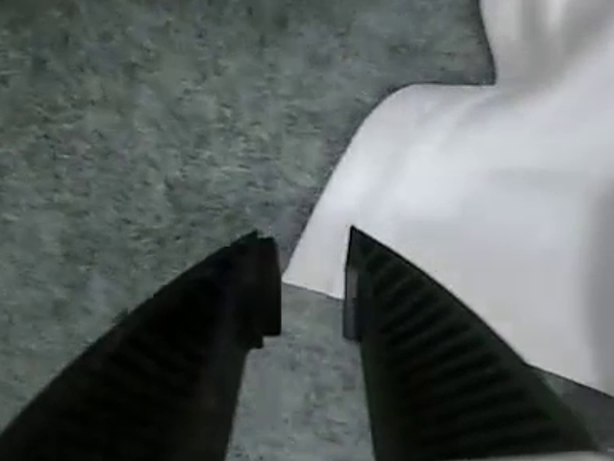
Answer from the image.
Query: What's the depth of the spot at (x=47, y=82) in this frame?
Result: 156 millimeters
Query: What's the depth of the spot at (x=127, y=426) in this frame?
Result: 91 millimeters
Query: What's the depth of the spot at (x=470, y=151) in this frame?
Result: 151 millimeters
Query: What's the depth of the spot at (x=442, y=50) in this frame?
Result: 141 millimeters
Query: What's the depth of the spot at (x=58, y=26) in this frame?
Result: 148 millimeters
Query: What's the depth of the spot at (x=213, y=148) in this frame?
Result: 161 millimeters
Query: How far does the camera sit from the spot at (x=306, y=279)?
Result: 179 millimeters
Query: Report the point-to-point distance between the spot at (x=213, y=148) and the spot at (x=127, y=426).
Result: 82 millimeters
